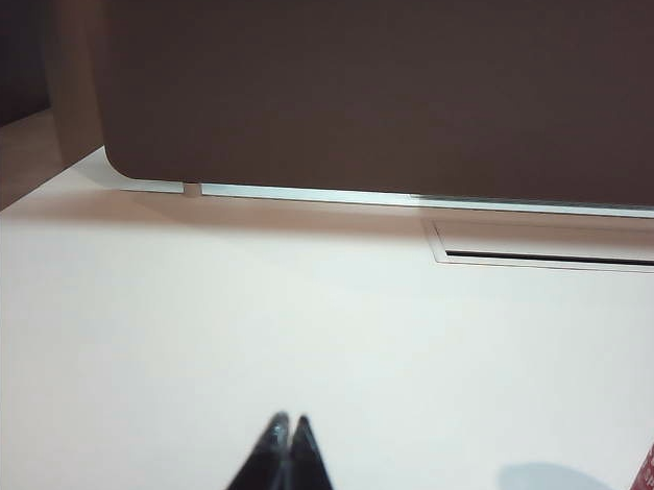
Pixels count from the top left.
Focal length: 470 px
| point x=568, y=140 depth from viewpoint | 56.9 cm |
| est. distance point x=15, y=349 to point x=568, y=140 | 60.1 cm |
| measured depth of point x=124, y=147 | 59.7 cm |
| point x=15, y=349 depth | 36.0 cm |
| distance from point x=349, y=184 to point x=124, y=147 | 28.4 cm |
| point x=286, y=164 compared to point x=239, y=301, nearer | Point x=239, y=301 |
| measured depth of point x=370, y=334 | 39.1 cm |
